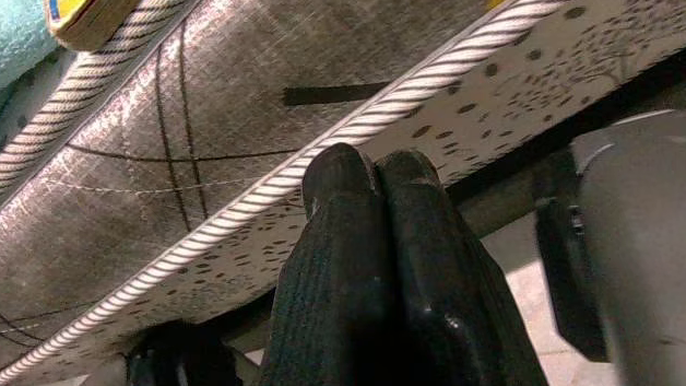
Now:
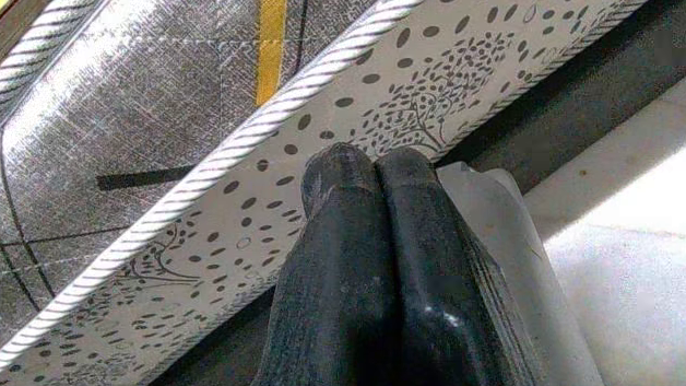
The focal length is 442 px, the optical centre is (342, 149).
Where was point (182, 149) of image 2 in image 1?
[386, 60]
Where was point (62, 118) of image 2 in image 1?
[261, 12]
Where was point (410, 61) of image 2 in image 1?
out of view
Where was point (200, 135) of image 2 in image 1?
[410, 44]
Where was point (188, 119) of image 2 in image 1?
[407, 22]
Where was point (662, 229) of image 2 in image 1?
out of view
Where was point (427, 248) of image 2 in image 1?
on the gripper
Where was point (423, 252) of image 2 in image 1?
on the gripper
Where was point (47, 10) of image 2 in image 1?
out of view
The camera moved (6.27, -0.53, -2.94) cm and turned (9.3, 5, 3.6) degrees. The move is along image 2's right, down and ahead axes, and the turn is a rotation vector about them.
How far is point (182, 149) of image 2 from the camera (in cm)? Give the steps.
In image 1: (386, 60)
Lens distortion: small
Corrected for the turn = (386, 60) rotated by (-9.3, -5, -3.6) degrees = (343, 132)
Disparity in x = 343 - 182 = 161 px
Pixels from centre = 343 - 342 = 1 px
Depth = (focal length * move right - pixels from centre * move ahead) / disparity = (442 * 6.27 - 1 * (-2.94)) / 161 = (2771.34 - (-2.94)) / 161 = 2774.28 / 161 = 17.2 cm
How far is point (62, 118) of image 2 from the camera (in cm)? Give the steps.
In image 1: (261, 12)
Lens distortion: small
Corrected for the turn = (261, 12) rotated by (-9.3, -5, -3.6) degrees = (218, 92)
Disparity in x = 218 - 62 = 156 px
Pixels from centre = 218 - 342 = -124 px
Depth = (focal length * move right - pixels from centre * move ahead) / disparity = (442 * 6.27 - (-124) * (-2.94)) / 156 = (2771.34 - 364.56) / 156 = 2406.78 / 156 = 15.4 cm
